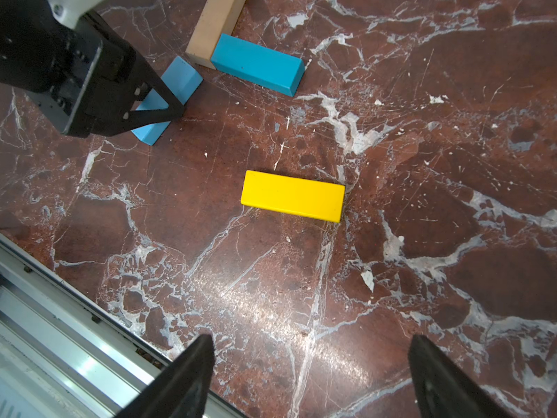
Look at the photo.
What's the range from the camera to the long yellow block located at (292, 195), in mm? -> 207 millimeters
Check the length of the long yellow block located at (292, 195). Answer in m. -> 0.091 meters
